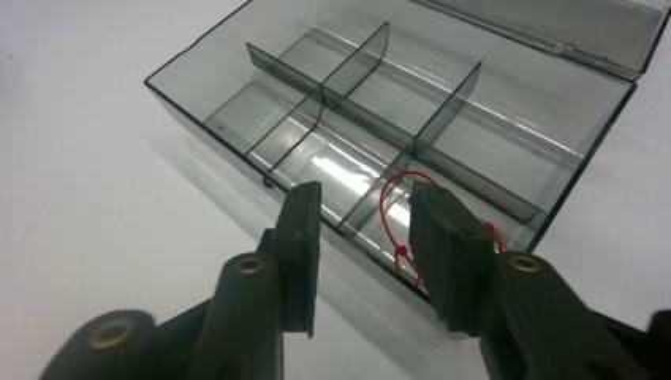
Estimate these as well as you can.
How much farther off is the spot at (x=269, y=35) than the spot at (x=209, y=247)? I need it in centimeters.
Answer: 4.3 cm
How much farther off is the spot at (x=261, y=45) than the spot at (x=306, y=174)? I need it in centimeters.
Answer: 3.0 cm
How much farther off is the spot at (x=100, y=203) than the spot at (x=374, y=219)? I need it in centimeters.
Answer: 2.6 cm
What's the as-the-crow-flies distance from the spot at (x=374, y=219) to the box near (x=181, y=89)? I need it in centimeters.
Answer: 12.5 cm
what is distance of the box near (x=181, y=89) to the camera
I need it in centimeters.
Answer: 18.6 cm
